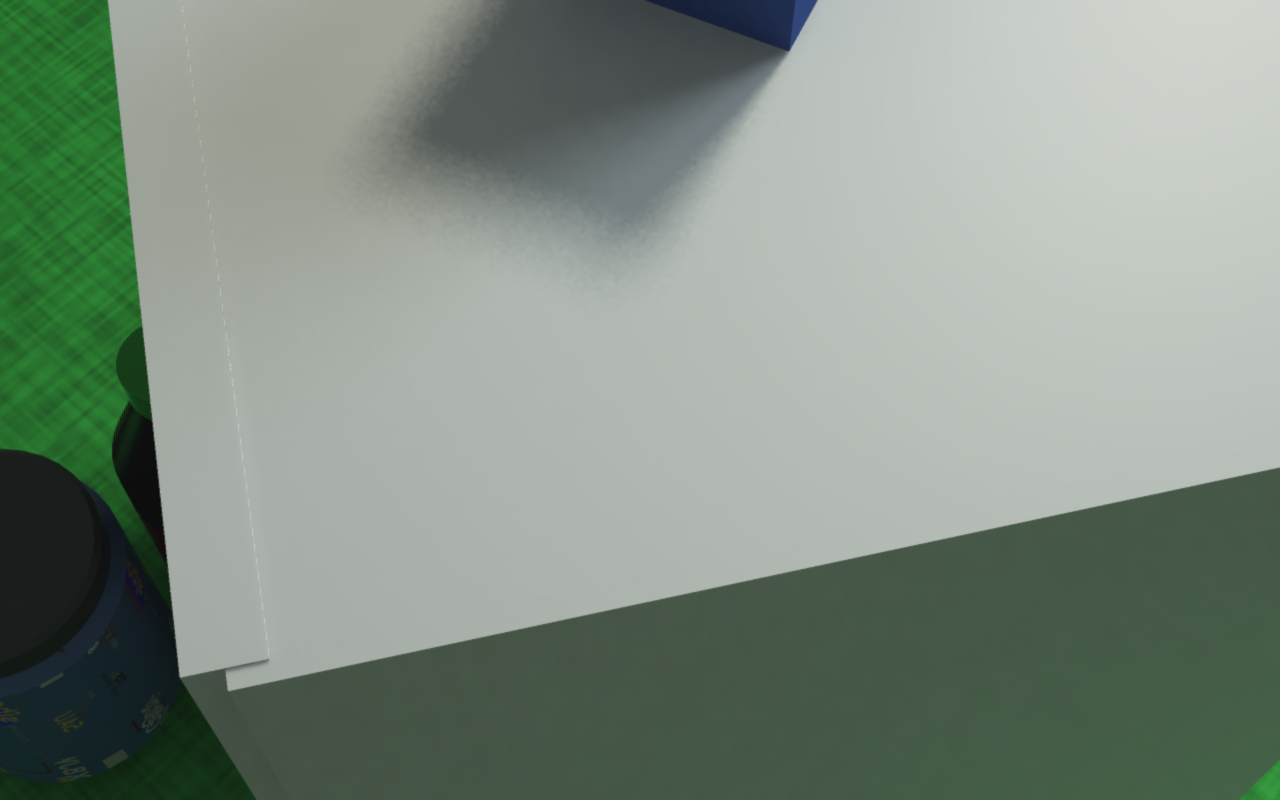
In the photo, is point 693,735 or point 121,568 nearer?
point 693,735

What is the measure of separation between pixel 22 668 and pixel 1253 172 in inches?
16.03

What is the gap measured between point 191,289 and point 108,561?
0.300 m

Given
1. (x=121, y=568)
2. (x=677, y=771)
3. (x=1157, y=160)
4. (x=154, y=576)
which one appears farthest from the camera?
(x=154, y=576)

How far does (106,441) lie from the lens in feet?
2.303

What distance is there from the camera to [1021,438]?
0.914ft

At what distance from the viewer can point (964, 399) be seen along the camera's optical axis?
0.926ft

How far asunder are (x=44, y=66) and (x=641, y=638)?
62.0cm

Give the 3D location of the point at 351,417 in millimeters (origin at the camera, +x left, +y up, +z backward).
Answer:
(46, -3, -280)

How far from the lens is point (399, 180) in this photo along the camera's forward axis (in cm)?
30.4

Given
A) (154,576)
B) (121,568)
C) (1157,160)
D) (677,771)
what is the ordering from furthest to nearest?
(154,576) > (121,568) > (677,771) > (1157,160)

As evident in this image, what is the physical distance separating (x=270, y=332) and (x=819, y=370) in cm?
9.1

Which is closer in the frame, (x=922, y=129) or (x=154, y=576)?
(x=922, y=129)

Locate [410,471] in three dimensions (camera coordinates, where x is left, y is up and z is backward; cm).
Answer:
(3.6, -1.1, -27.5)

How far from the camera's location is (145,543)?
0.680 m

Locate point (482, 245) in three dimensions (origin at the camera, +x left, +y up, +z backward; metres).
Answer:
(0.027, 0.026, -0.297)

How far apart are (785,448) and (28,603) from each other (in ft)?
1.147

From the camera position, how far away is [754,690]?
31.0cm

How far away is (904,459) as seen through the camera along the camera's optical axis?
0.908ft

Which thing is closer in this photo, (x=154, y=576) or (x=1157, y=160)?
(x=1157, y=160)

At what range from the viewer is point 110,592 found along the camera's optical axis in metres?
0.568

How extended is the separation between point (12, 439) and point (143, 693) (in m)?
0.148

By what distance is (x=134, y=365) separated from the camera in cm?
52.6
